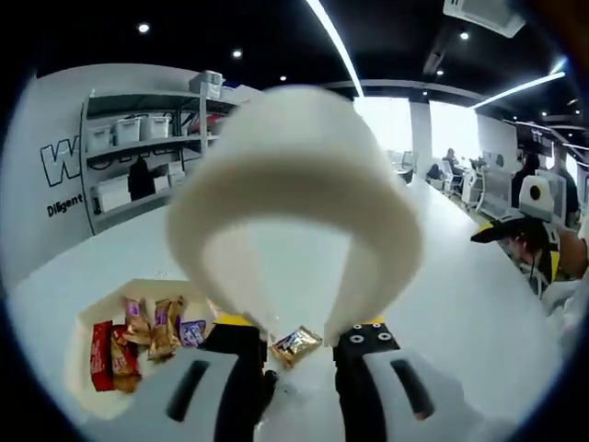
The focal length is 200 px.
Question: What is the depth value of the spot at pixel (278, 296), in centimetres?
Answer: 21.6 centimetres

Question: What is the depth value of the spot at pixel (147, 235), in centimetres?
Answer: 40.9 centimetres

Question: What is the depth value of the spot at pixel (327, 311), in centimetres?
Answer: 18.9 centimetres

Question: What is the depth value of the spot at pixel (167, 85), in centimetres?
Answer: 174.8 centimetres

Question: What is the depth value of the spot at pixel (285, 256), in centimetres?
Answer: 30.6 centimetres

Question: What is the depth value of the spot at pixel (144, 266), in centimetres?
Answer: 26.8 centimetres

